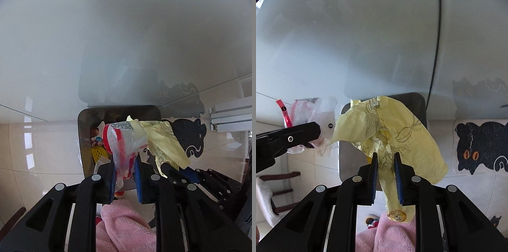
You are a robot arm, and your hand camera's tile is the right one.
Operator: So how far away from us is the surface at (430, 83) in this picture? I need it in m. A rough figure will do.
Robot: 0.18 m.
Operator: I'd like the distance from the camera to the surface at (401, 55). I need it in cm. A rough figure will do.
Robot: 12 cm.
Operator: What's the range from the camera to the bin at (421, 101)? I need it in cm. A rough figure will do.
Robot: 21 cm.
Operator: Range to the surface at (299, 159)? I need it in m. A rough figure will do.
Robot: 0.79 m.
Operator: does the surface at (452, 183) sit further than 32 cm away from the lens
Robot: Yep.
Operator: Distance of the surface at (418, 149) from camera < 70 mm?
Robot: Nope.
